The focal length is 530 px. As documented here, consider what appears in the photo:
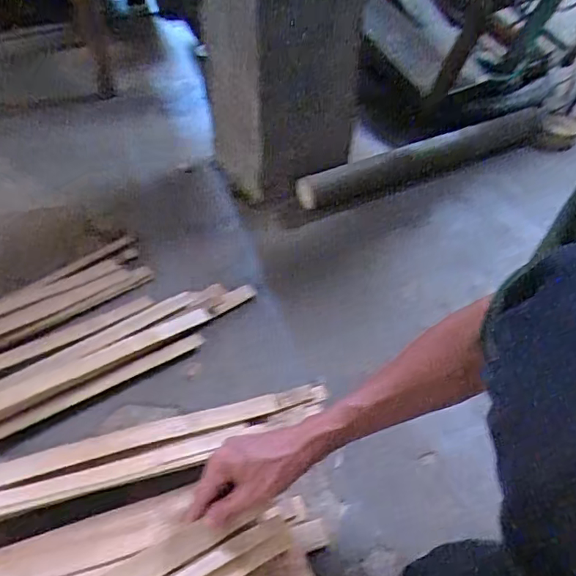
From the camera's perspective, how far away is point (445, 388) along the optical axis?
482 millimetres

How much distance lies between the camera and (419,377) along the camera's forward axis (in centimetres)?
48.4

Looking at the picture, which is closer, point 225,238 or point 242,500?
point 242,500

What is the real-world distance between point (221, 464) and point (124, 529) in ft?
0.424

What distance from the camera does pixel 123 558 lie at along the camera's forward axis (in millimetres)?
514

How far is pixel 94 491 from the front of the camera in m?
0.555

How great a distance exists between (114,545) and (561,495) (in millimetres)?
436

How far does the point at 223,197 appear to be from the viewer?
0.935 metres

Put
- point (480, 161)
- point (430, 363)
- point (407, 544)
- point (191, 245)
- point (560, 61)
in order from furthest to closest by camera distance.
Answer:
point (560, 61) > point (480, 161) > point (191, 245) > point (407, 544) > point (430, 363)

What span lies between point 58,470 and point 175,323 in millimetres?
235

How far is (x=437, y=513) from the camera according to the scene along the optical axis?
0.560 m

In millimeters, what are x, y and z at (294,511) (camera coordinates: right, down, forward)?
(7, 237, 566)

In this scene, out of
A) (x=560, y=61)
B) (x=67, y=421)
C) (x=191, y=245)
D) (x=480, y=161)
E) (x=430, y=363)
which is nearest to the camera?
(x=430, y=363)

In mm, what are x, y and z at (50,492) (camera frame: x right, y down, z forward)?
(-244, 209, 546)

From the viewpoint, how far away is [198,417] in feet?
2.017

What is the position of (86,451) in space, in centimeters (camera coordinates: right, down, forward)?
(-21.8, 17.7, 57.6)

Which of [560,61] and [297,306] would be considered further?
[560,61]

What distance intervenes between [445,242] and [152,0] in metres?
1.281

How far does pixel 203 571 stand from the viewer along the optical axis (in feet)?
1.665

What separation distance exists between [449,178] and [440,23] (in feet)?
1.418

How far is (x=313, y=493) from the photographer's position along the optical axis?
58.3cm

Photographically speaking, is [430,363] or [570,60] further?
[570,60]

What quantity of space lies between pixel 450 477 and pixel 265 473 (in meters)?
0.227
